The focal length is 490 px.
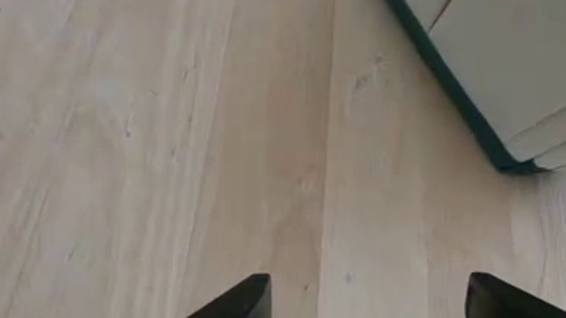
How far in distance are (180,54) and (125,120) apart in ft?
0.13

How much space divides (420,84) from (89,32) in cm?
14.9

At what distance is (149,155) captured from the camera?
17.8 cm

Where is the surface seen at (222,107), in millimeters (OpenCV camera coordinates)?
(-23, -20, 198)

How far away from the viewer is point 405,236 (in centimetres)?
19.7

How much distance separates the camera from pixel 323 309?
0.560ft

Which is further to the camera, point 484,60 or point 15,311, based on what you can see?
point 484,60

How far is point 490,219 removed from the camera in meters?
0.22

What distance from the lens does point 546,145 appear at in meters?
0.21

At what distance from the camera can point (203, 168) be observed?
0.18 metres

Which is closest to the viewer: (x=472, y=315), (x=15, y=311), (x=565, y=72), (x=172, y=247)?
(x=472, y=315)

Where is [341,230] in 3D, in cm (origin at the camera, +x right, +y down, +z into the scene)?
(2.3, 2.8, 18.9)

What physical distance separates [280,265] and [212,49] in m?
0.09

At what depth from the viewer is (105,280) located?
0.501 feet

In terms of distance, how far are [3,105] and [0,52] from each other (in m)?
0.02

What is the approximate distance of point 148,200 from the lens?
17.0 cm

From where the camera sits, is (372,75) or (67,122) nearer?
(67,122)

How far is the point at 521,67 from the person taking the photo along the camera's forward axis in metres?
0.20

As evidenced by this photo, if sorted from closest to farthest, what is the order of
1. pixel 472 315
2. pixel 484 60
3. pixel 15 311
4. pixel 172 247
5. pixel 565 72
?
1. pixel 472 315
2. pixel 15 311
3. pixel 172 247
4. pixel 565 72
5. pixel 484 60

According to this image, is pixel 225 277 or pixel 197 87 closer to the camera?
pixel 225 277

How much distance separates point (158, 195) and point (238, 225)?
29 millimetres

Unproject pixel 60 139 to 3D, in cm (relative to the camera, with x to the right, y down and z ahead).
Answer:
(-7.4, -0.6, 17.0)

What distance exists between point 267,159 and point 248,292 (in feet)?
0.34
